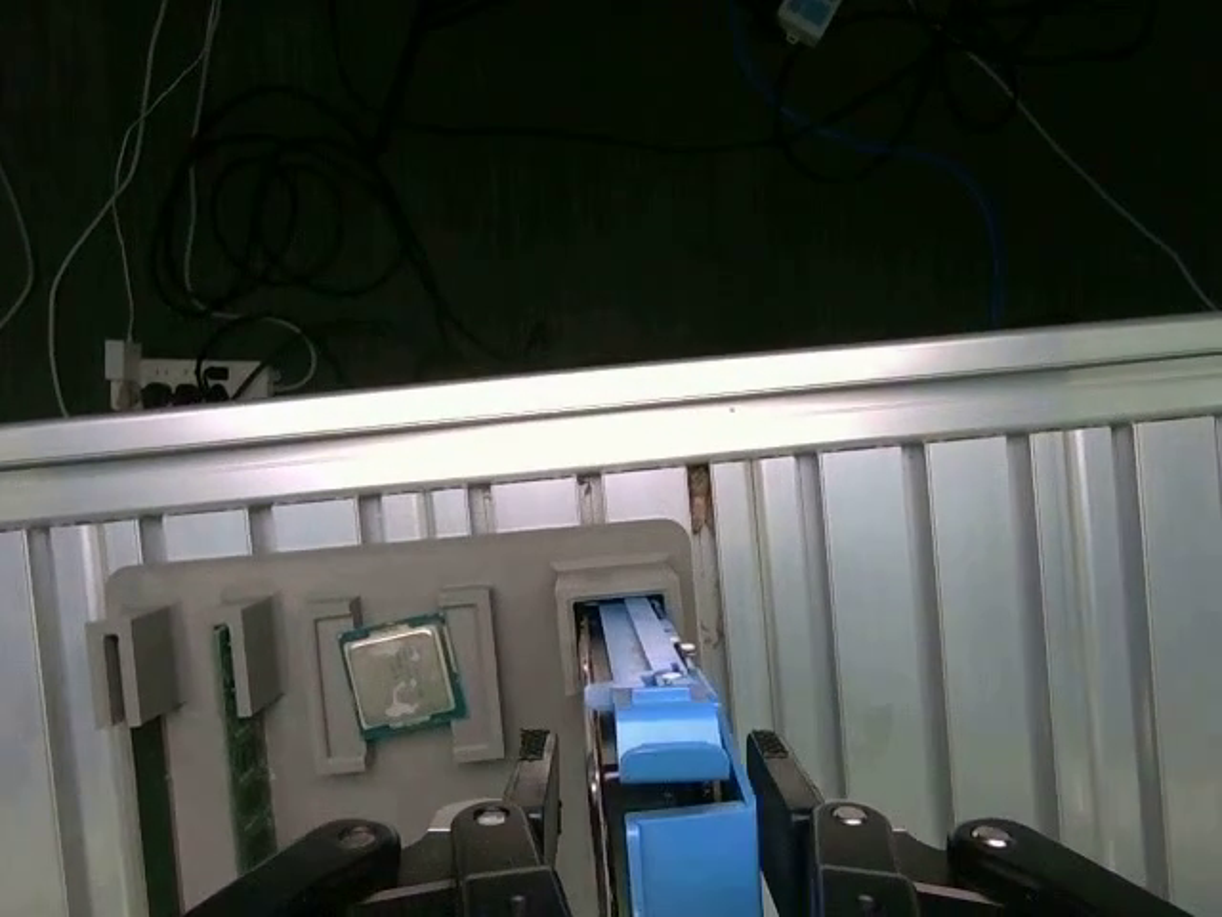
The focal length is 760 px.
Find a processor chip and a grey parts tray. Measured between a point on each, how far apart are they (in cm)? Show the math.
Processor chip: at (401, 663), depth ≈ 25.3 cm
Grey parts tray: at (506, 591), depth ≈ 26.5 cm
Difference in the image plane ≈ 4.0 cm
Depth difference = 26.5 - 25.3 = 1.2 cm
Distance = sqrt(difference in the image plane^2 + depth difference^2) = sqrt(4.0^2 + 1.2^2) = 4.2 cm
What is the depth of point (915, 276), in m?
1.100
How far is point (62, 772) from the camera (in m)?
0.271
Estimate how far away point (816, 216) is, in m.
1.094
